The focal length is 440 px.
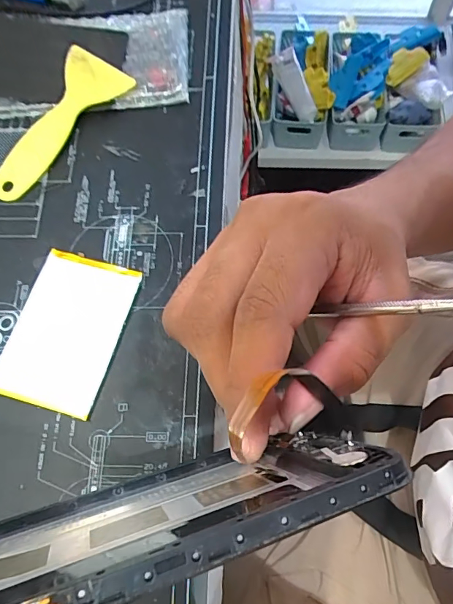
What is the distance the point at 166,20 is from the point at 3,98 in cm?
13.3

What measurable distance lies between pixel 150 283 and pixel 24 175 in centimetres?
12.2

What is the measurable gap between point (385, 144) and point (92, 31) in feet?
2.27

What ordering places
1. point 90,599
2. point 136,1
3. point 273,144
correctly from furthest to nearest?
point 273,144 > point 136,1 > point 90,599

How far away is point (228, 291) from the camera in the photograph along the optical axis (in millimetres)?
158

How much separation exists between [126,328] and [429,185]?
19.5cm

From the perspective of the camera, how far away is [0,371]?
0.27m

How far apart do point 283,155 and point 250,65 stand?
477 millimetres

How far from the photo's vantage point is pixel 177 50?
0.36 metres

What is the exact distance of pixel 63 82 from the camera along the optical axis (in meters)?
0.35

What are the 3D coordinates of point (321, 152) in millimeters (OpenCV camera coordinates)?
(194, -291, 939)

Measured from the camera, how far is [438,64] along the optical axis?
37.51 inches

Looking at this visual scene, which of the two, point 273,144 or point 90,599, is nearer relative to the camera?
point 90,599

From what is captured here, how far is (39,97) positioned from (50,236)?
108mm

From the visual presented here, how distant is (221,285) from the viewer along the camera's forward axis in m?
0.16

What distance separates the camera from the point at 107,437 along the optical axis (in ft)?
0.82

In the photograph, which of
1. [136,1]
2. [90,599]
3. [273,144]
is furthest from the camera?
[273,144]

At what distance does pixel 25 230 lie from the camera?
0.32m

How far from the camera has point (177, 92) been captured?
34.6cm

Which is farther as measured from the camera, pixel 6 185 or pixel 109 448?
pixel 6 185

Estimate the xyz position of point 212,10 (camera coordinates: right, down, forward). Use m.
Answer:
(-0.009, -0.230, 0.401)

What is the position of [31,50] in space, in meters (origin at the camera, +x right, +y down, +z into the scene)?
(-0.139, -0.177, 0.360)

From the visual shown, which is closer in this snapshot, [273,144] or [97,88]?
[97,88]
